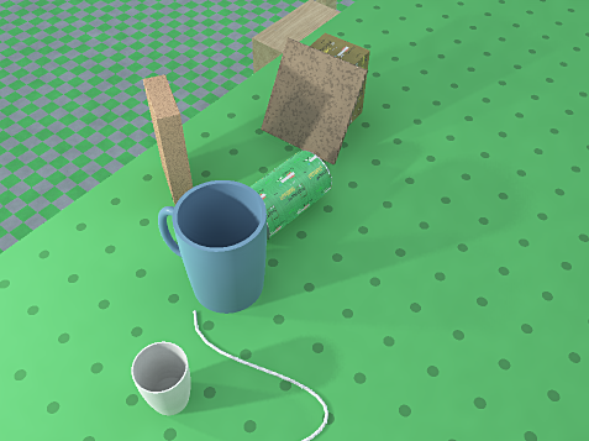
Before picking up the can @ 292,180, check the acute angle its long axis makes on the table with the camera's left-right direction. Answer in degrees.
about 46°
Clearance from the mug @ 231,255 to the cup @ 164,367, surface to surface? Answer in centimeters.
about 8cm
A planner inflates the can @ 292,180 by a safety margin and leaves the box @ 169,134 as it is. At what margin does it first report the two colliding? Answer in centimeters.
about 7cm
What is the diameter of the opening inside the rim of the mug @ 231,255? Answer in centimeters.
about 9cm
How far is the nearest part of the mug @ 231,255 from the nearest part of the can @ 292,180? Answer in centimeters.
about 2cm
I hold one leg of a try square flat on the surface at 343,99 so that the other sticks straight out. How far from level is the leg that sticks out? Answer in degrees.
about 30°
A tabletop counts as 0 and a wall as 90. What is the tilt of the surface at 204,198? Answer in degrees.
about 89°
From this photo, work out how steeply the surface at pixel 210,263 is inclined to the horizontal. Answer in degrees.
about 89°
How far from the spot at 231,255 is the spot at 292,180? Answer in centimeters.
about 17cm
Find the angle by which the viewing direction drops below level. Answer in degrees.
about 50°
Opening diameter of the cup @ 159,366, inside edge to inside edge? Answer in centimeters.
about 5cm
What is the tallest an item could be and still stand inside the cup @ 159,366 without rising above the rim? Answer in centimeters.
about 6cm
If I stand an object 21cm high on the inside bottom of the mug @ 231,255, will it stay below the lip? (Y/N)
N
